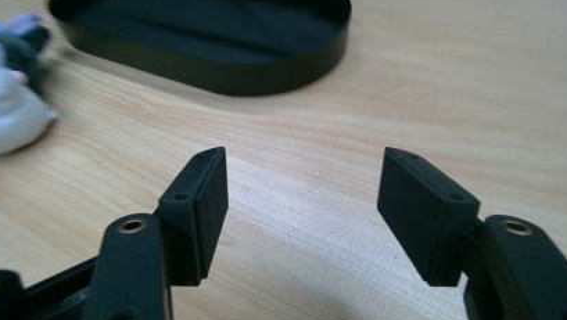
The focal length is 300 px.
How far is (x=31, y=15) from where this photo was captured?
23.0 cm

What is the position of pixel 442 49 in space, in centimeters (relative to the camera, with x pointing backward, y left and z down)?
(-25.1, -13.3, -9.3)

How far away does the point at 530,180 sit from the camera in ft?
0.55

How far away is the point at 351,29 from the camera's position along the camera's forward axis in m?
0.28

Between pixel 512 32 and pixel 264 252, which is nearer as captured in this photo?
pixel 264 252

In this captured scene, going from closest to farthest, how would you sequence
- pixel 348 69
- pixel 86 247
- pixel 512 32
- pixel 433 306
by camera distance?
pixel 433 306 < pixel 86 247 < pixel 348 69 < pixel 512 32

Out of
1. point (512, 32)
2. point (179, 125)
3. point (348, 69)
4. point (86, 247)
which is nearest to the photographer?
point (86, 247)

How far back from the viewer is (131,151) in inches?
7.66

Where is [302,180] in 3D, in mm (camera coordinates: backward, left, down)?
(-175, -11, 12)

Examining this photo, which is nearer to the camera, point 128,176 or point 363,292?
point 363,292

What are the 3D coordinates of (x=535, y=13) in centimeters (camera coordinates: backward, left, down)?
(-28.0, -23.3, -13.6)

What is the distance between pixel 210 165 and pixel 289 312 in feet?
0.27

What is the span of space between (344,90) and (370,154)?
61 millimetres

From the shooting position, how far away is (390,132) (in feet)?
0.64

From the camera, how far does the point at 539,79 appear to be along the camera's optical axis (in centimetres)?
22.1

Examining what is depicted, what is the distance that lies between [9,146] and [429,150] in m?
0.26

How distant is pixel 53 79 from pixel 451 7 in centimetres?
36.9

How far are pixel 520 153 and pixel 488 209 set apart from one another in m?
0.05

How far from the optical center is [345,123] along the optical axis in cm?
20.2

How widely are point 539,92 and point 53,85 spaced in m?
0.37

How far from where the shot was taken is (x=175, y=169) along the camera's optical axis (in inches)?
7.21

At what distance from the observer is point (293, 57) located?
200mm

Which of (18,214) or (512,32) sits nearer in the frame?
(18,214)
